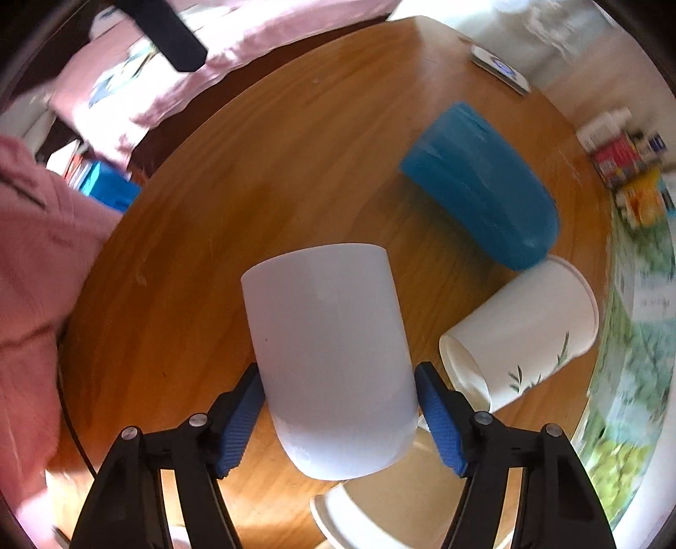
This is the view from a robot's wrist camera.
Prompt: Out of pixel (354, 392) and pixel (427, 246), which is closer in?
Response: pixel (354, 392)

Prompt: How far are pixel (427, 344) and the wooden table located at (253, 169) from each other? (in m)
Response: 0.157

